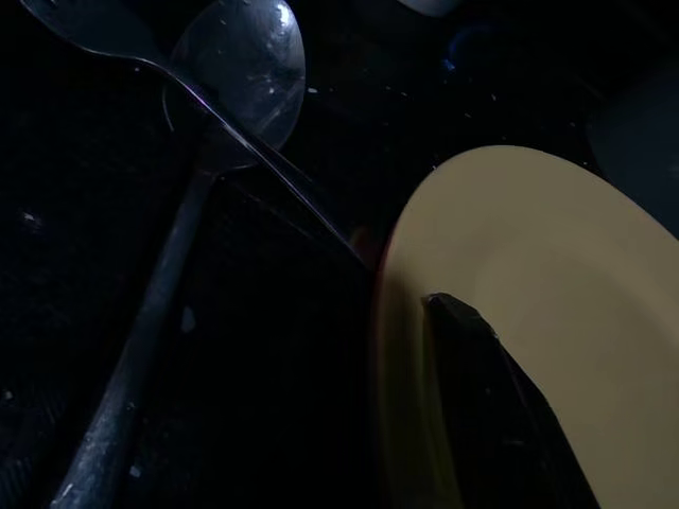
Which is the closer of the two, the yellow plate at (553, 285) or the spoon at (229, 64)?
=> the spoon
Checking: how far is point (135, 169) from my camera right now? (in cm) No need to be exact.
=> about 11 centimeters
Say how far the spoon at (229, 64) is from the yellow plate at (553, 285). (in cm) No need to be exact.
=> about 14 centimeters
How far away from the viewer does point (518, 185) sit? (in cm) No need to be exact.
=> about 16 centimeters
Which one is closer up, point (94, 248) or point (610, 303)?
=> point (94, 248)
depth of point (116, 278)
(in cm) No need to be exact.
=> about 10 centimeters
